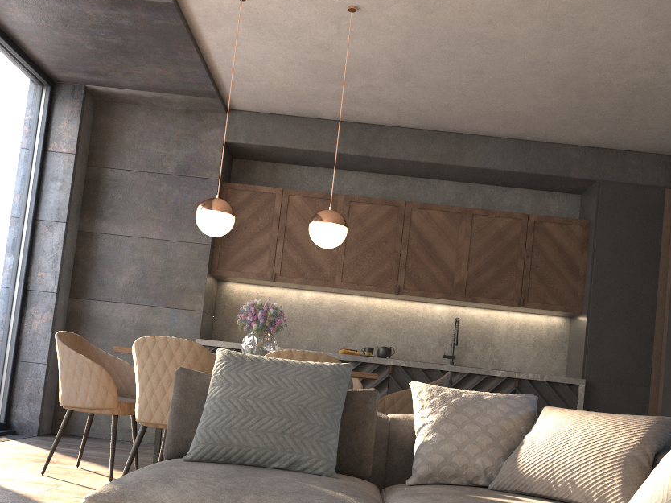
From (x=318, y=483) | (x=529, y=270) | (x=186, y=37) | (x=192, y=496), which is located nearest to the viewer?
(x=192, y=496)

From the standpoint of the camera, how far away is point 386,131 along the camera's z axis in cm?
658

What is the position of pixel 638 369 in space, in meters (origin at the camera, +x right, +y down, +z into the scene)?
(2.66, 1.03, 6.09)

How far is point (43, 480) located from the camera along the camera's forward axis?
12.5ft

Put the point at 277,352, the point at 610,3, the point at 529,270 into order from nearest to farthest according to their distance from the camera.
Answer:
the point at 277,352 → the point at 610,3 → the point at 529,270

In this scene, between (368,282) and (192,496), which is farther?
(368,282)

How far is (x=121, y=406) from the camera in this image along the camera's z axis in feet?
13.3

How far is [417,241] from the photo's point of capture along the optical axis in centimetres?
653

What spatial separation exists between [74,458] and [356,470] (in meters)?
2.95

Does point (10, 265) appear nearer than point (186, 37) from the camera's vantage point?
No

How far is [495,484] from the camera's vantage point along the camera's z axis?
2.35m

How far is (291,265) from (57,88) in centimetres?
249

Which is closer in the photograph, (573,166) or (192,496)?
(192,496)

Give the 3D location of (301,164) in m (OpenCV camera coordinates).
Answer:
(-0.33, -0.83, 7.03)

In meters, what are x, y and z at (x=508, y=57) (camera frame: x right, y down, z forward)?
(1.20, -1.33, 5.07)

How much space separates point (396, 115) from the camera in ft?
20.8

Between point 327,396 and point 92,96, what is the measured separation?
5.01m

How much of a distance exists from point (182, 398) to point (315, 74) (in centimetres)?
366

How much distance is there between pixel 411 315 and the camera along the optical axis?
6.75 meters

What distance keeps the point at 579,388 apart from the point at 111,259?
4272mm

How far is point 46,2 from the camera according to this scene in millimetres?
5031

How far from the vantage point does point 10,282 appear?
19.3 ft

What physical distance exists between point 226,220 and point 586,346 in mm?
3531
